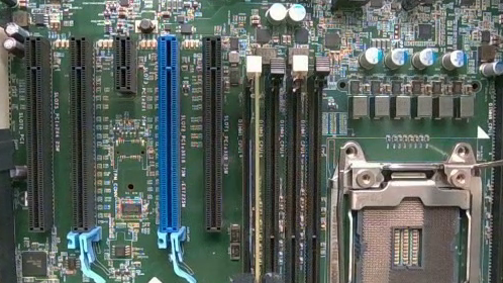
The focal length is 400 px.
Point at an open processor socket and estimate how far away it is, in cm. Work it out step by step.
Location: (409, 242)
Edge pixels: (330, 242), (480, 245)
Span in the image = √((480 - 330)² + (245 - 242)²) = 150 px
Real span ≈ 7.5 cm
Depth = focal length × real span / span in the image = 400 × 7.5 / 150 = 20.0 cm
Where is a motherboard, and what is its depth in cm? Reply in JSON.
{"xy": [139, 106], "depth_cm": 19.1}
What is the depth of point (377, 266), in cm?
19.4
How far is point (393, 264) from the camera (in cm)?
19.4
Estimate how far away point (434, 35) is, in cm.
19.4
